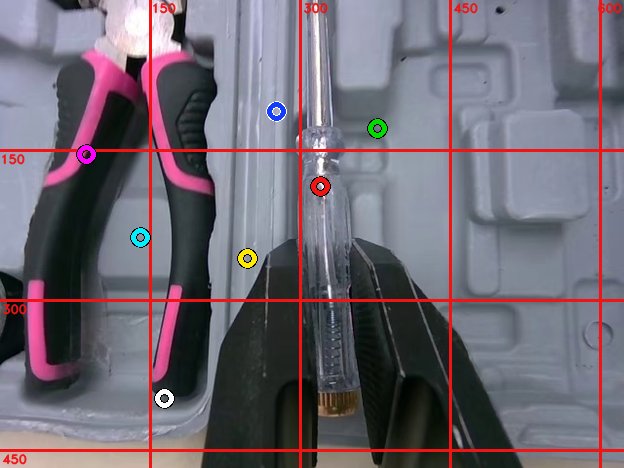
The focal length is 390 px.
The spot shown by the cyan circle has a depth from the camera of 12.2 centimetres.
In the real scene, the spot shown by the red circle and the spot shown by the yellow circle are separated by 2.7 centimetres, point to point.
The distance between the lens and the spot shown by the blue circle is 10.6 centimetres.
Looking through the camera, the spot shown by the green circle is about 12.3 centimetres away.
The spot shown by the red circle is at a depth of 9.8 centimetres.
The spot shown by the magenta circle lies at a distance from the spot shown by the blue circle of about 5.7 centimetres.
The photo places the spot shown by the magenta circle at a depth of 11.1 centimetres.
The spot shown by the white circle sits 10.9 centimetres from the camera.
